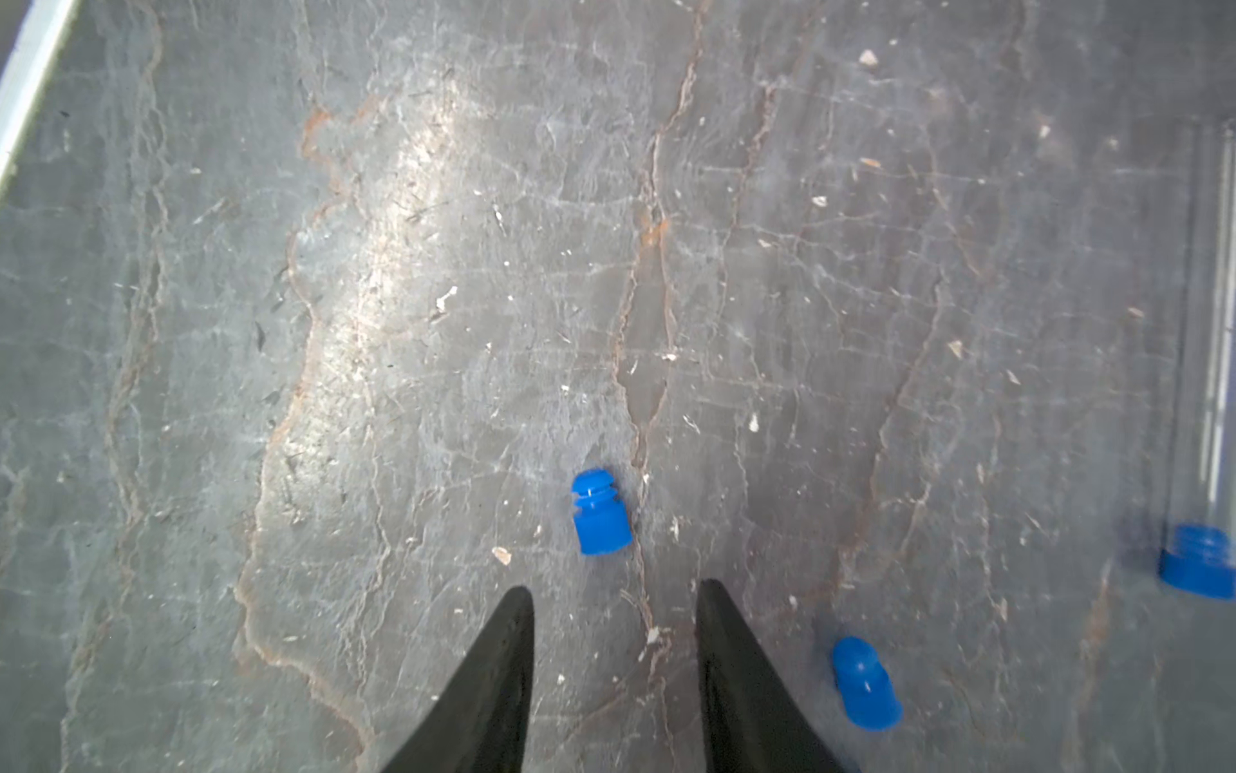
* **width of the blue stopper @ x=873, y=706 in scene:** 0.015 metres
